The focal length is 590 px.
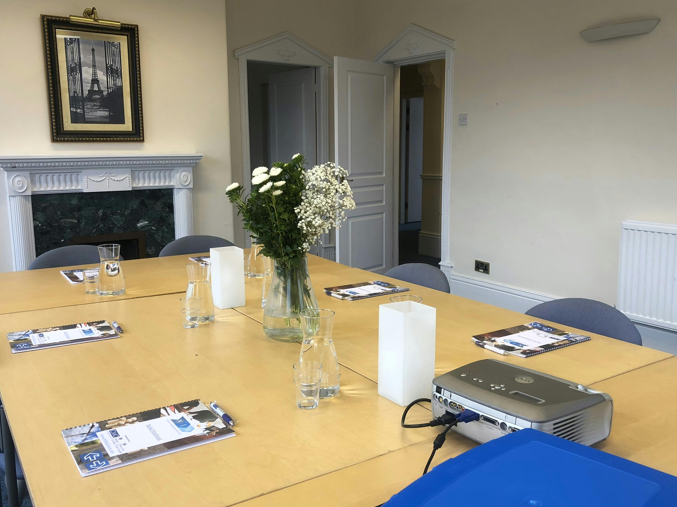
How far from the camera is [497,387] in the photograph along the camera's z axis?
1.09 metres

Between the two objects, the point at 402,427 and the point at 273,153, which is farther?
the point at 273,153

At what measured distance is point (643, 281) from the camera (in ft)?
11.4

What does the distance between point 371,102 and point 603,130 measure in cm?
221

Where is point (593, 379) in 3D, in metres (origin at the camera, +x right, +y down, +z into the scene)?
(0.62, 0.31, 1.42)

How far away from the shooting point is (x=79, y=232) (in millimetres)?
4394

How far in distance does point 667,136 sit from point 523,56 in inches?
49.0

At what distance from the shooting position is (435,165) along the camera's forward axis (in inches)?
285

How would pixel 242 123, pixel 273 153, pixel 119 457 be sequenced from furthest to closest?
pixel 273 153 > pixel 242 123 > pixel 119 457

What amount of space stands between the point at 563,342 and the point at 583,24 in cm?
294

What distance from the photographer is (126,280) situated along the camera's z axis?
259 centimetres

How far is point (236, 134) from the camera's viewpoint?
5.27m

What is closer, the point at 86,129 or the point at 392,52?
the point at 86,129

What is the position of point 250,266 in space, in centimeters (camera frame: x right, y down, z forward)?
(-40, 6, 267)

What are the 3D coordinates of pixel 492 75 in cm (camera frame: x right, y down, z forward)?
(118, -137, 447)

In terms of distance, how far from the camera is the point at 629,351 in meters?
1.64

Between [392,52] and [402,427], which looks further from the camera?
[392,52]

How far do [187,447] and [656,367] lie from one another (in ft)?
3.90

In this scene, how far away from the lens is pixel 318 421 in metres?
1.21

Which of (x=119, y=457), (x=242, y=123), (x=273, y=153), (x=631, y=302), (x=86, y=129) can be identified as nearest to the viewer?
(x=119, y=457)

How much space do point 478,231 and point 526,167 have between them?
0.69m

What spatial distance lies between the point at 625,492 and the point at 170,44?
15.0 ft

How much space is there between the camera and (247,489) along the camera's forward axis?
3.16ft
